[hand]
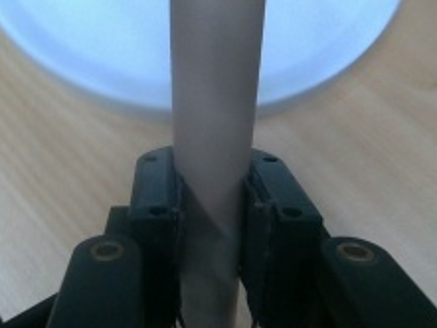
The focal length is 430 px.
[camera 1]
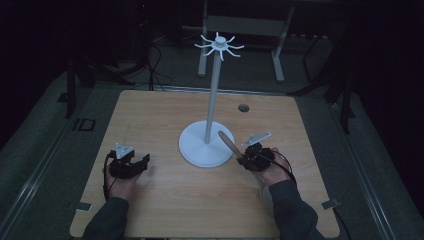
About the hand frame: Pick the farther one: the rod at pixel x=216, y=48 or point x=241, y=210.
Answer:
point x=241, y=210
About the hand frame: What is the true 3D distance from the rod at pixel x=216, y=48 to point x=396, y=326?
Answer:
4.8 centimeters
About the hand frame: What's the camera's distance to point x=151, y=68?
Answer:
17.9 centimeters
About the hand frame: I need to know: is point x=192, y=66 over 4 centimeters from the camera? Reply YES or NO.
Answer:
YES
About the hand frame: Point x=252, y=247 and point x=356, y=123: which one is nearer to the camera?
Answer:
point x=252, y=247
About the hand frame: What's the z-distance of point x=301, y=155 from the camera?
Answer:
18.9 centimeters
